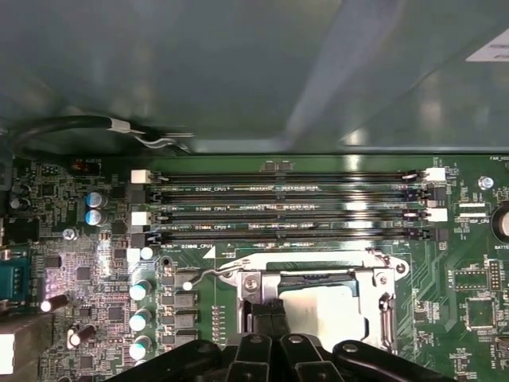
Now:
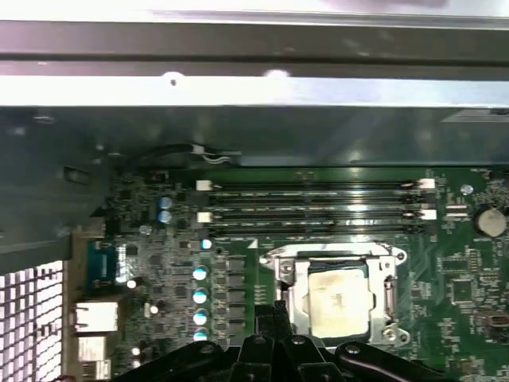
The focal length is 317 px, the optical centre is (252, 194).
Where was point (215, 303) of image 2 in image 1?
[161, 329]
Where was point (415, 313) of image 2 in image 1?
[419, 342]
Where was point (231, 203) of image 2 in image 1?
[182, 200]
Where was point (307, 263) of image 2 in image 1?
[278, 278]
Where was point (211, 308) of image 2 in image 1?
[156, 335]
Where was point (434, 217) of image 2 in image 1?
[444, 218]
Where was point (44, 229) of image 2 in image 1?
out of view
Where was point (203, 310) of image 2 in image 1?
[145, 339]
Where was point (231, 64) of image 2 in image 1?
out of view
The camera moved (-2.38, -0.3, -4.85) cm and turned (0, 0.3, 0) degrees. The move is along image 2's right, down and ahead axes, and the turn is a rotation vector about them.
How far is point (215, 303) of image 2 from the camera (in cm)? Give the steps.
In image 1: (161, 329)
Lens distortion: small
With the camera's turn undone = (161, 329) rotated by (0, -0.3, 0) degrees = (159, 329)
Parallax in x = 159 - 215 = -56 px
Pixels from centre = 159 - 252 = -93 px
Depth = (focal length * move right - pixels from centre * move ahead) / parallax = (317 * (-2.38) - (-93) * (-4.85)) / (-56) = (-754.46 - 451.05) / (-56) = -1205.51 / (-56) = 21.5 cm
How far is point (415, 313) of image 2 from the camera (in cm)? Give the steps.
In image 1: (419, 342)
Lens distortion: small
With the camera's turn undone = (419, 342) rotated by (0, -0.3, 0) degrees = (417, 342)
Parallax in y = 342 - 313 = 29 px
Pixels from centre = 342 - 194 = 148 px
Depth = (focal length * move down - pixels from centre * move ahead) / parallax = (317 * (-0.3) - 148 * (-4.85)) / 29 = (-95.1 - (-717.8)) / 29 = 622.7 / 29 = 21.5 cm
